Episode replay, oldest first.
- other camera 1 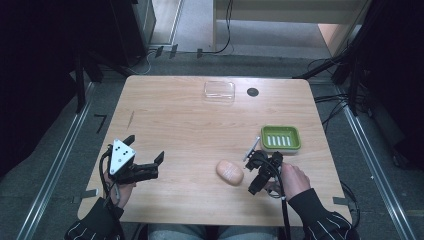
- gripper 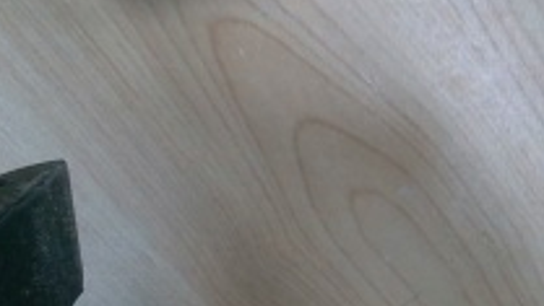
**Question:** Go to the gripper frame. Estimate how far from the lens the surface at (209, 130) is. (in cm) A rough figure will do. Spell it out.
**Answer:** Thirteen centimetres

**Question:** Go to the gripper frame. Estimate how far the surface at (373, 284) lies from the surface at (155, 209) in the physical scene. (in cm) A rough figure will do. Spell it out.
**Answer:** Six centimetres

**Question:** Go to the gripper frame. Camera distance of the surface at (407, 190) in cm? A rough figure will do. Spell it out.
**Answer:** Fourteen centimetres

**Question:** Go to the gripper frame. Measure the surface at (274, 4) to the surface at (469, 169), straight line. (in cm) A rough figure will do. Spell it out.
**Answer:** Six centimetres

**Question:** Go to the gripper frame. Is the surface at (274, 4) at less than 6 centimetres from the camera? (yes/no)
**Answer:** No

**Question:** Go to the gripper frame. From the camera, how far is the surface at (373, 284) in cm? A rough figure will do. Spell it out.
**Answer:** Fourteen centimetres

